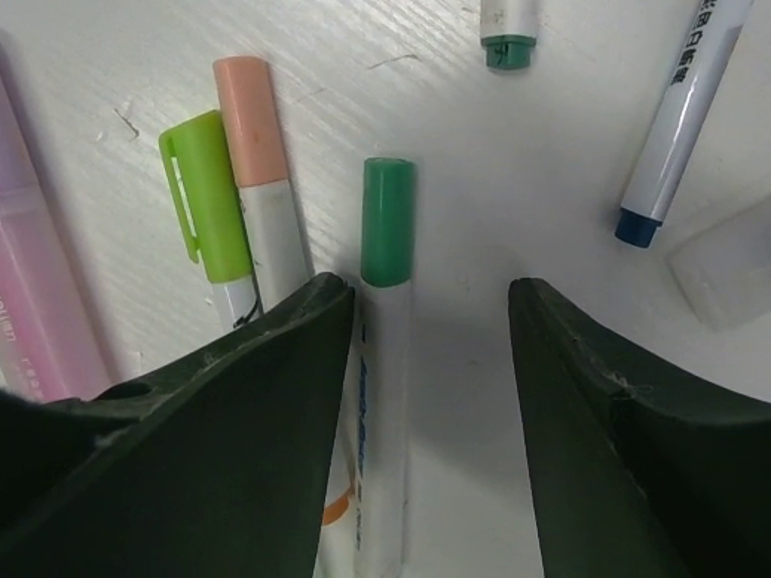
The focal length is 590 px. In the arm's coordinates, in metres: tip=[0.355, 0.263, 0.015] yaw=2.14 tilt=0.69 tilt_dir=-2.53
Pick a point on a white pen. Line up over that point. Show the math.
White pen: at (376, 430)
Spot straight below the gripper: (429, 287)
Gap right in the picture ≈ -0.013 m
Gap up in the picture ≈ -0.037 m
Picture right, in the arm's axes = (cos(yaw), sin(yaw)) = (cos(2.14), sin(2.14)) = (-0.539, 0.842)
Picture up, in the arm's axes = (-sin(yaw), cos(yaw)) = (-0.842, -0.539)
Move = gap right × picture right + gap up × picture up = -0.013 × (-0.539, 0.842) + (-0.037) × (-0.842, -0.539) = (0.038, 0.009) m
Goal = tip + move = (0.355, 0.263) + (0.038, 0.009) = (0.393, 0.272) m
Distance to move = √(0.038² + 0.009²) = 0.039 m
Already lined up (within 0.02 m)? 0.039 ≥ 0.02, so no
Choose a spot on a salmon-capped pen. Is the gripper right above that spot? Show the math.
Salmon-capped pen: at (251, 118)
Spot straight below the gripper: (429, 287)
Gap right in the picture ≈ -0.041 m
Gap up in the picture ≈ 0.043 m
Picture right, in the arm's axes = (cos(yaw), sin(yaw)) = (cos(2.14), sin(2.14)) = (-0.539, 0.842)
Picture up, in the arm's axes = (-sin(yaw), cos(yaw)) = (-0.842, -0.539)
Move = gap right × picture right + gap up × picture up = -0.041 × (-0.539, 0.842) + 0.043 × (-0.842, -0.539) = (-0.014, -0.058) m
Goal = tip + move = (0.355, 0.263) + (-0.014, -0.058) = (0.341, 0.205) m
Distance to move = √((-0.014)² + (-0.058)²) = 0.060 m
Lined up (within 0.02 m)? 0.060 ≥ 0.02, so no
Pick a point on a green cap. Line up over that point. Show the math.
Green cap: at (386, 223)
Spot straight below the gripper: (429, 287)
Gap right in the picture ≈ -0.009 m
Gap up in the picture ≈ 0.019 m
Picture right, in the arm's axes = (cos(yaw), sin(yaw)) = (cos(2.14), sin(2.14)) = (-0.539, 0.842)
Picture up, in the arm's axes = (-sin(yaw), cos(yaw)) = (-0.842, -0.539)
Move = gap right × picture right + gap up × picture up = -0.009 × (-0.539, 0.842) + 0.019 × (-0.842, -0.539) = (-0.011, -0.018) m
Goal = tip + move = (0.355, 0.263) + (-0.011, -0.018) = (0.344, 0.245) m
Distance to move = √((-0.011)² + (-0.018)²) = 0.021 m
Already lined up (within 0.02 m)? 0.021 ≥ 0.02, so no
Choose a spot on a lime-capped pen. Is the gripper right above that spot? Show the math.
Lime-capped pen: at (207, 214)
Spot straight below the gripper: (429, 287)
Gap right in the picture ≈ -0.052 m
Gap up in the picture ≈ 0.020 m
Picture right, in the arm's axes = (cos(yaw), sin(yaw)) = (cos(2.14), sin(2.14)) = (-0.539, 0.842)
Picture up, in the arm's axes = (-sin(yaw), cos(yaw)) = (-0.842, -0.539)
Move = gap right × picture right + gap up × picture up = -0.052 × (-0.539, 0.842) + 0.020 × (-0.842, -0.539) = (0.011, -0.055) m
Goal = tip + move = (0.355, 0.263) + (0.011, -0.055) = (0.366, 0.208) m
Distance to move = √(0.011² + (-0.055)²) = 0.056 m
Lined up (within 0.02 m)? 0.056 ≥ 0.02, so no
